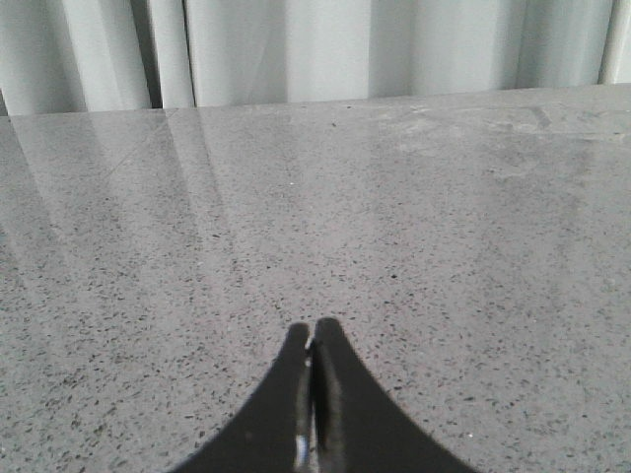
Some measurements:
The spot at x=334, y=72 — depth? Measure in centimeters. Digits only.
Answer: 65.2
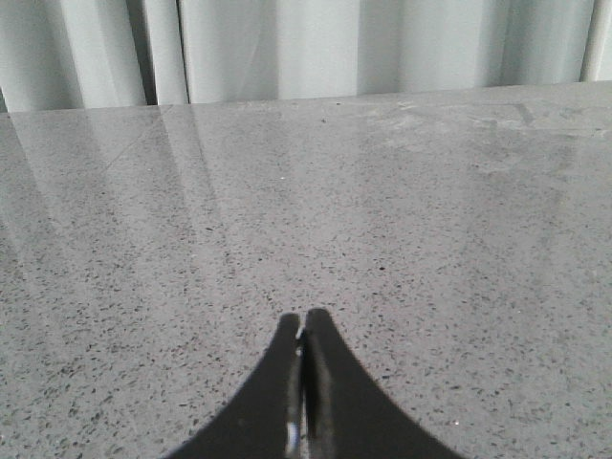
The spot at x=280, y=66 — depth? Measure in centimeters. Digits only.
Answer: 65.3
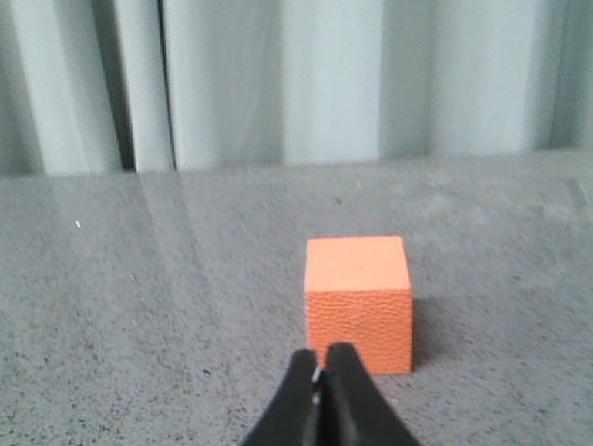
The spot at x=29, y=382 — depth? Measure in centimeters. Digits only.
Answer: 39.2
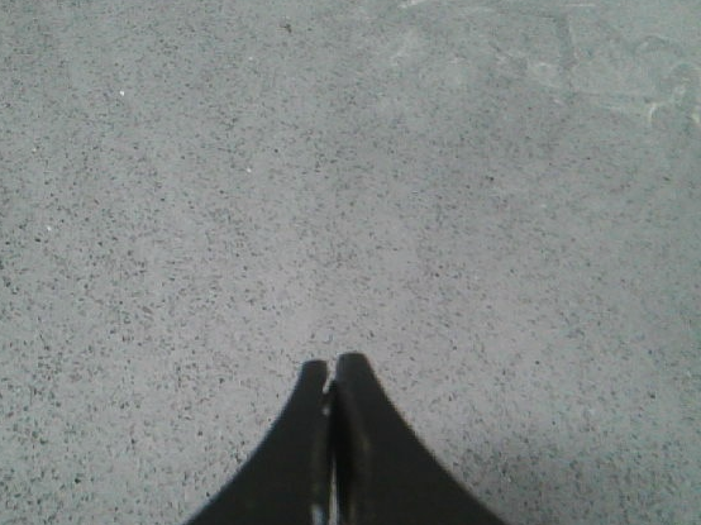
The spot at x=514, y=268 — depth? Measure in centimeters. Digits only.
Answer: 38.4
